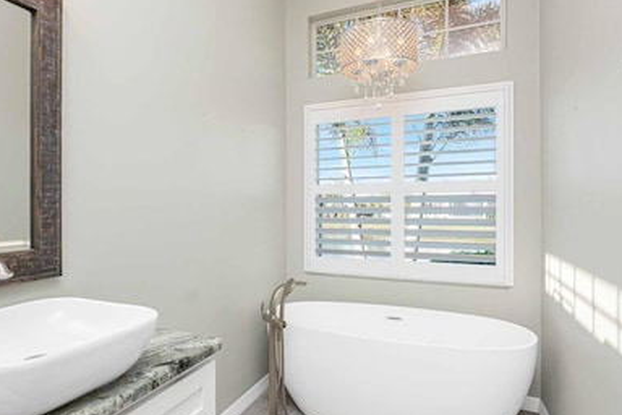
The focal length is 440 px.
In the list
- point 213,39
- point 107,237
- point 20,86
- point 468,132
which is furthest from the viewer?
point 468,132

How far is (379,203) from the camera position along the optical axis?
320 cm

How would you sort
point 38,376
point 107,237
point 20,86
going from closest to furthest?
point 38,376
point 20,86
point 107,237

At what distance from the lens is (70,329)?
1180 mm

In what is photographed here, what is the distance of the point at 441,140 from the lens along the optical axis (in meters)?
3.10

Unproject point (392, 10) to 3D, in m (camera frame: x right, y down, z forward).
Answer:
(0.55, -1.40, 3.29)

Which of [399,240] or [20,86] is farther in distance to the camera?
[399,240]

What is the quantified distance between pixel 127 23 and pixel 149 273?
1.05 meters

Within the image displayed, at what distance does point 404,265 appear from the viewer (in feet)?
10.3

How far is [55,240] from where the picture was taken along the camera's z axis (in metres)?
1.36

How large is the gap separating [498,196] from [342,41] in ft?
4.55

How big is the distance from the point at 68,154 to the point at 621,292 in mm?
1916

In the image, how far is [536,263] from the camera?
2.94 metres

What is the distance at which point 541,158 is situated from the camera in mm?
2908

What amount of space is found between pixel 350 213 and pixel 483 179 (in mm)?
867

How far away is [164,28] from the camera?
196cm

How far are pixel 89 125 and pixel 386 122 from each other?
2152mm

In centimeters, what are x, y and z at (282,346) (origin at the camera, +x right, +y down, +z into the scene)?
(-18, 79, 254)

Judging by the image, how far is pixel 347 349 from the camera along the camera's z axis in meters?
2.38

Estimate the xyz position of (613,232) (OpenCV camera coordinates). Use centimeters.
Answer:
(102, 9, 172)

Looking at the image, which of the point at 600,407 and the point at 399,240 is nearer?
the point at 600,407

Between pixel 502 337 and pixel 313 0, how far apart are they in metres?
2.61

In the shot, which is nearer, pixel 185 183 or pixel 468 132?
pixel 185 183
